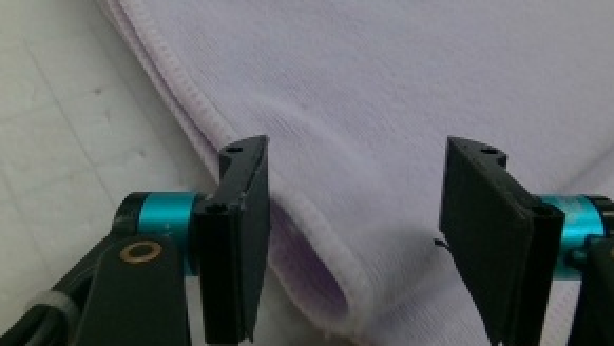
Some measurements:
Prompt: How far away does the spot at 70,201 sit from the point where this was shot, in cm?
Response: The camera is 12.0 centimetres from the spot at 70,201.

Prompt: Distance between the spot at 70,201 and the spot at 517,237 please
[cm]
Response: Just about 10.6 centimetres.

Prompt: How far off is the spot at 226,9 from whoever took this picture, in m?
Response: 0.161 metres, roughly.

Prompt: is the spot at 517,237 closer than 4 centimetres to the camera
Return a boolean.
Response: false

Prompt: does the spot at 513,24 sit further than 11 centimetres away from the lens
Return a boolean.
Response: true

